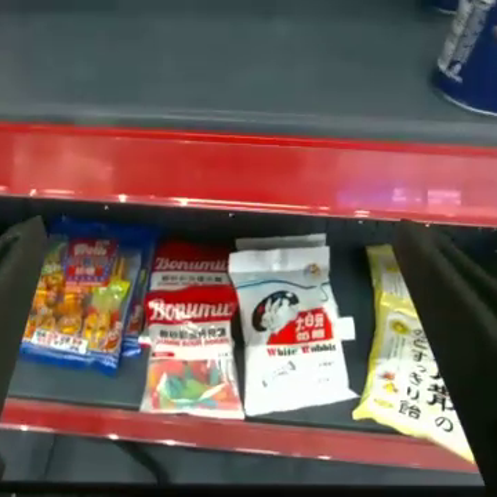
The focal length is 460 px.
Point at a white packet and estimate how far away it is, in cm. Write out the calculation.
Position in the image: (293, 325)
Edges: (286, 249), (303, 406)
Size in pixels = sqrt((303 - 286)^2 + (406 - 249)^2) = 158 px
True size ≈ 20.7 cm
Distance = focal length * true size / size in pixels = 460 * 20.7 / 158 = 60.3 cm
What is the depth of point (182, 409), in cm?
55.6
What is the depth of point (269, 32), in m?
0.313
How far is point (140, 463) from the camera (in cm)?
89.0
